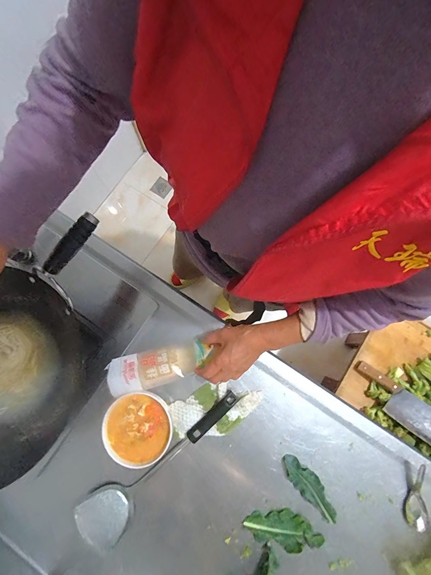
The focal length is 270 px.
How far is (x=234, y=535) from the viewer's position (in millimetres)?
497

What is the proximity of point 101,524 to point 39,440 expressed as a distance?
211 mm

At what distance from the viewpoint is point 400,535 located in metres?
0.494

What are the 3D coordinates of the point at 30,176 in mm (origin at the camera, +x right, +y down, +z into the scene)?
(-222, -133, 321)

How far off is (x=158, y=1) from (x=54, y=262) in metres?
0.346

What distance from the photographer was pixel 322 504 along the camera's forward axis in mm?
495

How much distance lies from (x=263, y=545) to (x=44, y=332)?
562mm

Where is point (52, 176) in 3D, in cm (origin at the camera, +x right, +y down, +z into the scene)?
(-20.5, -14.0, 33.6)

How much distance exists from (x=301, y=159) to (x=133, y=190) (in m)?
1.470

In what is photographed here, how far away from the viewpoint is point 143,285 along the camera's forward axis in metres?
0.605

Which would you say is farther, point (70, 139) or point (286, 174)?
point (70, 139)

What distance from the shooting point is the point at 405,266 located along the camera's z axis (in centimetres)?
22.8

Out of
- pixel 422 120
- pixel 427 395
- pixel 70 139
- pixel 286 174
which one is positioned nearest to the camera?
pixel 422 120

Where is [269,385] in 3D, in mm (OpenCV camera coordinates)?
(110, 200, 546)

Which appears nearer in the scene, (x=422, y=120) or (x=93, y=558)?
(x=422, y=120)

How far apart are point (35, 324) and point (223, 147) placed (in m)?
0.475

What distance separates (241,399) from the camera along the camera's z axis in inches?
20.83

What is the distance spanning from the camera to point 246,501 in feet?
1.668

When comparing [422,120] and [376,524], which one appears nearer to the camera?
[422,120]

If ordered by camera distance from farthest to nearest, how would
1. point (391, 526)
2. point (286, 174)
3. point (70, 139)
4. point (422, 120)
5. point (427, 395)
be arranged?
point (427, 395) → point (391, 526) → point (70, 139) → point (286, 174) → point (422, 120)

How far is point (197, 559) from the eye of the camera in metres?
0.495

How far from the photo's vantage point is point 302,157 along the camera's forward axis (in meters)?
0.199

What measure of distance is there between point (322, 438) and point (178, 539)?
33.0cm
